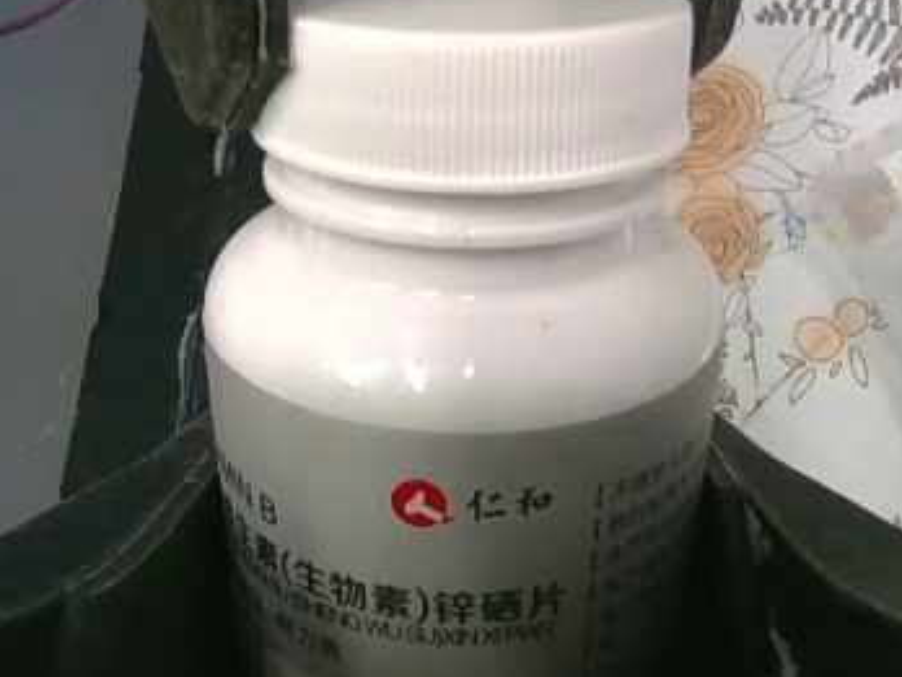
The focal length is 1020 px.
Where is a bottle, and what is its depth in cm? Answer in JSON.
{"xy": [465, 317], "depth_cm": 8.2}
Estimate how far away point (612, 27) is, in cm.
7.8
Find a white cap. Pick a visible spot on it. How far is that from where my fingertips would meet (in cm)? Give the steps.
Where the fingertips would meet: pixel (465, 397), depth ≈ 14.9 cm
White cap: pixel (441, 79), depth ≈ 7.5 cm
Ahead = object depth - fingertip depth = 7.5 - 14.9 = -7.4 cm
Right of the fingertips ≈ -0.1 cm
Down from the fingertips ≈ -3.3 cm
Distance = √(ahead² + right² + down²) = √((-7.4)² + (-0.1)² + (-3.3)²) = 8.1 cm
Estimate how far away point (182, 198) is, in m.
0.408
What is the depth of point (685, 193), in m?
0.300
